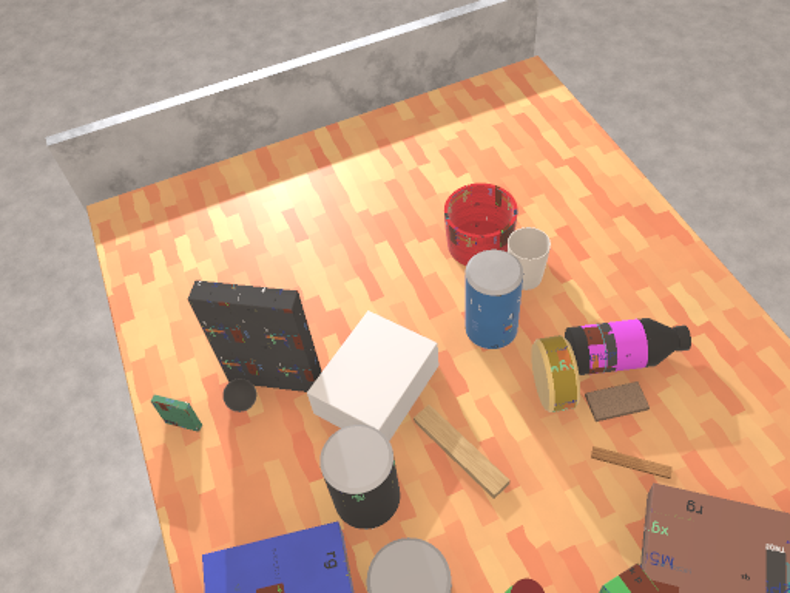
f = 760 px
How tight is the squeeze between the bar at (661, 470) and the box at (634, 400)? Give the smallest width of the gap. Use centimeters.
3 centimeters.
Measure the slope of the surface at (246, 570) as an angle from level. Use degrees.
0 degrees.
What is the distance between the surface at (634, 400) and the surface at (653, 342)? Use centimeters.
7 centimeters.
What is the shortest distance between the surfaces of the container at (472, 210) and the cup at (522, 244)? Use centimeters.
1 centimeter.
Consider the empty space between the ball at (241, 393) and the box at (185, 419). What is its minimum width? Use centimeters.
3 centimeters.
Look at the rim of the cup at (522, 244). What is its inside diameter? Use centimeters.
5 centimeters.
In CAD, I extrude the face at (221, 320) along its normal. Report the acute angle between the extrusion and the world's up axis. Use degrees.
90 degrees.
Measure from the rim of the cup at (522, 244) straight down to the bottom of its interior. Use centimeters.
6 centimeters.
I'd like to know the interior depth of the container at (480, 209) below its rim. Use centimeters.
7 centimeters.
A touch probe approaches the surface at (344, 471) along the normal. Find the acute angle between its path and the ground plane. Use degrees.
90 degrees.
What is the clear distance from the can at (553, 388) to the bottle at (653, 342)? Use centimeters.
1 centimeter.
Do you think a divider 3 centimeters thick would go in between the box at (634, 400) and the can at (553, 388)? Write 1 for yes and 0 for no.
0
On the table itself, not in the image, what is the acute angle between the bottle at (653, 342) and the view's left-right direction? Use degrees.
6 degrees.
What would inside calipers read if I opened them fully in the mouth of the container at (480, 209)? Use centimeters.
9 centimeters.
